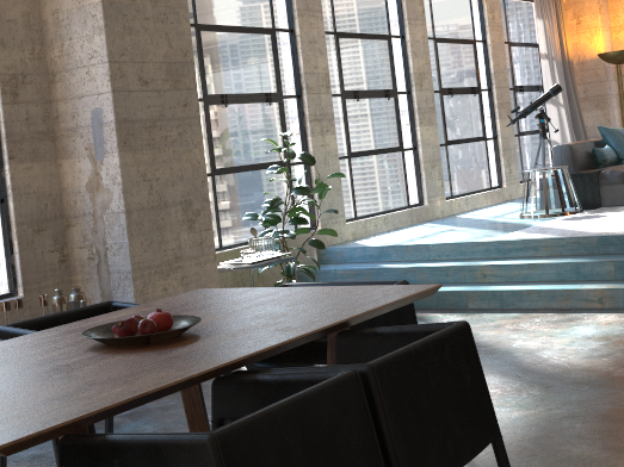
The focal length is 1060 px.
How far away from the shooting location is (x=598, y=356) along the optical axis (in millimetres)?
6318

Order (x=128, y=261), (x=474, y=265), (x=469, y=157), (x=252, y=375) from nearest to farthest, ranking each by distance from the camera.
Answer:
(x=252, y=375) < (x=128, y=261) < (x=474, y=265) < (x=469, y=157)

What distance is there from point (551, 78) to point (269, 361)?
36.0ft

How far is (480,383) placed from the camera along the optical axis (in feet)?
11.9

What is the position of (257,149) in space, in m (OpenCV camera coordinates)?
(-0.49, -0.74, 9.32)

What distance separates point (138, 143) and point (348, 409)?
442 centimetres

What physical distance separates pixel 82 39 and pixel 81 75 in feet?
0.79

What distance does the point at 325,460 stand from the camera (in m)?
2.83

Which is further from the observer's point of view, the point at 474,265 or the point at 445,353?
the point at 474,265

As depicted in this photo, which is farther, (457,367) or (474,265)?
(474,265)

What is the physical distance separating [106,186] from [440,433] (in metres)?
4.16

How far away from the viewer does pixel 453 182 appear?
1264 cm

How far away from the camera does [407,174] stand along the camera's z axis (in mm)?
11670

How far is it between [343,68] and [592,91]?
6.50m

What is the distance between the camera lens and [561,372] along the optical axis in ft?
19.7

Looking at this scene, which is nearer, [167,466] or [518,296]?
[167,466]

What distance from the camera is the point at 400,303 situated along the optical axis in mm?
4173

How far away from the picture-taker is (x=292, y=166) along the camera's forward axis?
979cm

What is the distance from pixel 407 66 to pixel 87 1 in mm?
5521

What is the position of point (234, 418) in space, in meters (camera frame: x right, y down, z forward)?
(-0.24, 0.57, 3.28)

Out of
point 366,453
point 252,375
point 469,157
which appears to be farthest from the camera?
point 469,157

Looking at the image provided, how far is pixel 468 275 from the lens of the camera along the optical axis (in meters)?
8.75

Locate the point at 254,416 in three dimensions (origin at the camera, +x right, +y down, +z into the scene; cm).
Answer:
(-14, 45, 264)
